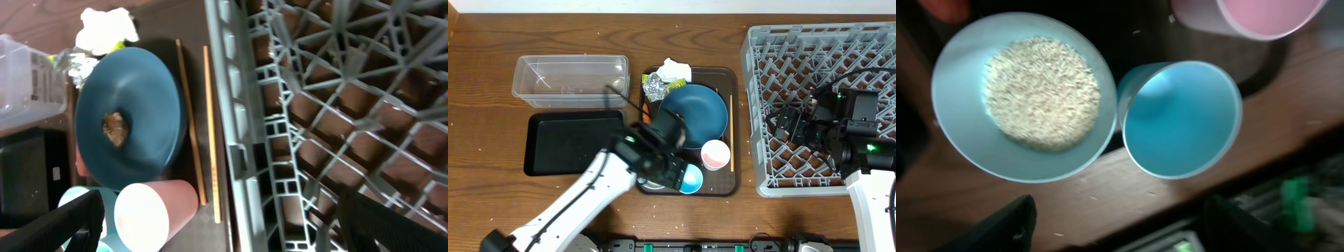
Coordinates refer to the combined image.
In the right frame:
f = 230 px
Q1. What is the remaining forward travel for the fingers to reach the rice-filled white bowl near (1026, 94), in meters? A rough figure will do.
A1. It's 0.10 m.

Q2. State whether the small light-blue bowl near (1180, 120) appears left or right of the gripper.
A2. My answer: right.

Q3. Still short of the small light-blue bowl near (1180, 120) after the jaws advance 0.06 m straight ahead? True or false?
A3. True.

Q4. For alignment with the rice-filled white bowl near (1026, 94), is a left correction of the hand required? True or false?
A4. True.

